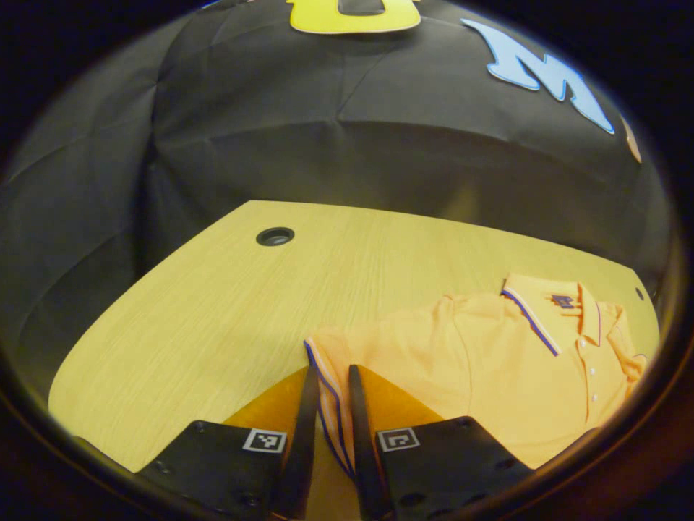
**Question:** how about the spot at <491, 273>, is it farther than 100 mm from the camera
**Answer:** yes

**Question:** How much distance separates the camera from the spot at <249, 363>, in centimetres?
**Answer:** About 15.5 cm.

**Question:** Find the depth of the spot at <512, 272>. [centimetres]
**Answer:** About 26.8 cm from the camera.

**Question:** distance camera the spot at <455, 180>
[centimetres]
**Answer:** The depth is 36.0 cm.

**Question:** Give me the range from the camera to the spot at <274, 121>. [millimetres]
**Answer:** Its depth is about 372 mm.

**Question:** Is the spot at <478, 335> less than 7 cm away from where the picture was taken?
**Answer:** no

